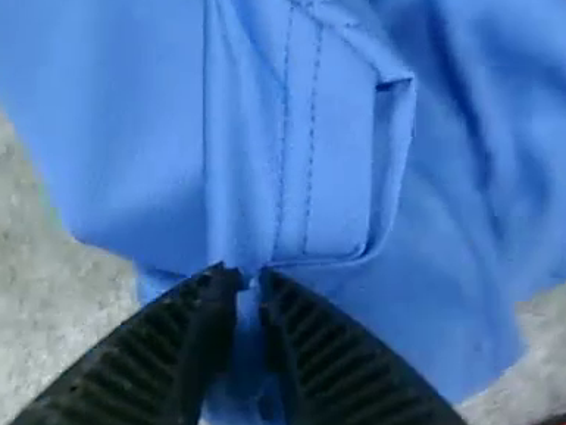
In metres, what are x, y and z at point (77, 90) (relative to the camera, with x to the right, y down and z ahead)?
(-0.045, -0.027, 0.146)

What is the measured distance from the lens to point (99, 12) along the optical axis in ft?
0.476

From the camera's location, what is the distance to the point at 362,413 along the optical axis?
0.311 feet

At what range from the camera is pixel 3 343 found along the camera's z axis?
0.224m

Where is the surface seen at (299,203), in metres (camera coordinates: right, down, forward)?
(0.003, -0.002, 0.143)

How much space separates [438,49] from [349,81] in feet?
0.128

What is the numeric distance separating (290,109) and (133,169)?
37 mm

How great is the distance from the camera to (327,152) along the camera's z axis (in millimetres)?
141

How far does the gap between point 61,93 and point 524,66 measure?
10.8 cm

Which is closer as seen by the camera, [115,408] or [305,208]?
[115,408]

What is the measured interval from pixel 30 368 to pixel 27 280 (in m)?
0.035

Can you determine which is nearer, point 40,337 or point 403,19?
point 403,19

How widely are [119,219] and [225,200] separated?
2.5 centimetres

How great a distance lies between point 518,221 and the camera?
173 mm

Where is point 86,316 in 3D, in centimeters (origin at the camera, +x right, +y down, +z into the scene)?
(-6.4, 3.4, 21.9)

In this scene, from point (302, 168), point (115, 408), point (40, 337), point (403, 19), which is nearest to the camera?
point (115, 408)

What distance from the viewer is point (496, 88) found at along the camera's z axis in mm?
164

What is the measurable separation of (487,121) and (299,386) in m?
0.094

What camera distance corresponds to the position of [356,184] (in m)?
0.142

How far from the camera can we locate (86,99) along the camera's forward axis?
0.478 feet

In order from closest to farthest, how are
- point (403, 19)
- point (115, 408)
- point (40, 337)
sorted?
1. point (115, 408)
2. point (403, 19)
3. point (40, 337)

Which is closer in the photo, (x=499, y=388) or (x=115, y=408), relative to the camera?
(x=115, y=408)

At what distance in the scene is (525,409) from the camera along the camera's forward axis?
9.09 inches
